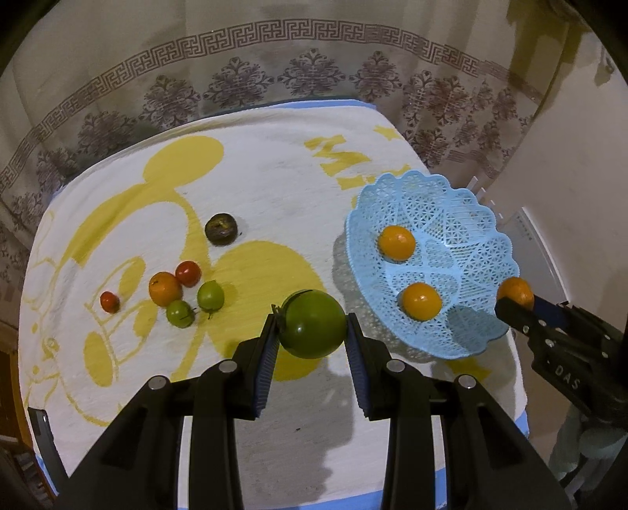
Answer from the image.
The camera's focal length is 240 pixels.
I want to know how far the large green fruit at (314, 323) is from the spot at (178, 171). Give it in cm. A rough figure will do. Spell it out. thirty-five centimetres
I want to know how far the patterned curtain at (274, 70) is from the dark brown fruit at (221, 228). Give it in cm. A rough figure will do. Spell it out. thirty-seven centimetres
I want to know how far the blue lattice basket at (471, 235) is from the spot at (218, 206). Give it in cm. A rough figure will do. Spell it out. thirty-three centimetres
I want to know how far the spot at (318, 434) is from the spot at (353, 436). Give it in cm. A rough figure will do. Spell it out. three centimetres
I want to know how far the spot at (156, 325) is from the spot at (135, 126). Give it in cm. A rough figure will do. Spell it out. forty-three centimetres
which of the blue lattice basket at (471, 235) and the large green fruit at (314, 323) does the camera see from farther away the blue lattice basket
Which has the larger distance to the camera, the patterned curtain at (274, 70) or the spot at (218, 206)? the patterned curtain at (274, 70)
